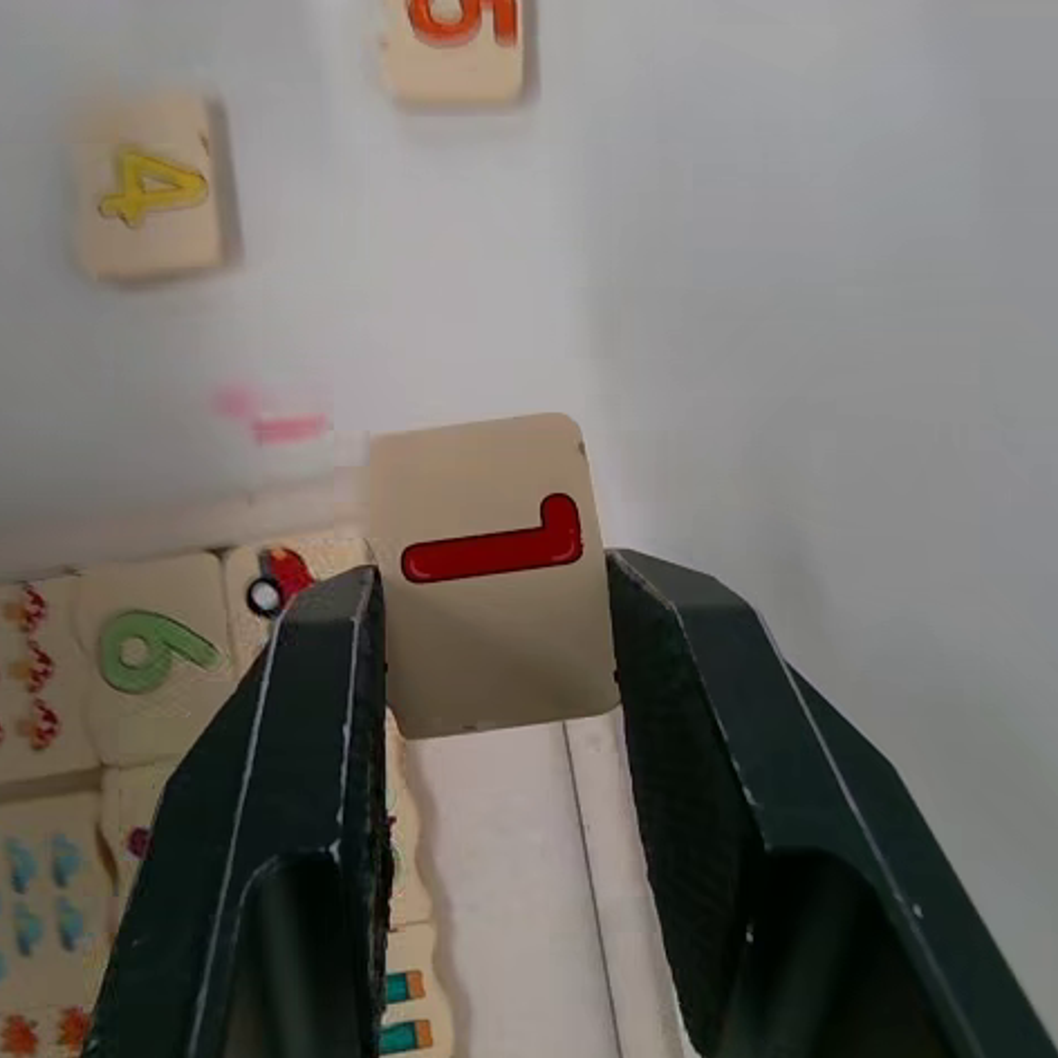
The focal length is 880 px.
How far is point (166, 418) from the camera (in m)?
0.16
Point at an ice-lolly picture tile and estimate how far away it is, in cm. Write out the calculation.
Location: (34, 884)
Edge pixels: (26, 801), (46, 1004)
Span in the image = √((46 − 26)² + (1004 − 801)²) = 204 px
Real span ≈ 3.6 cm
Distance from the camera = focal length × real span / span in the image = 880 × 3.6 / 204 = 15.5 cm
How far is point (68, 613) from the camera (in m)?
0.16
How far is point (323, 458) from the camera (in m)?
0.16
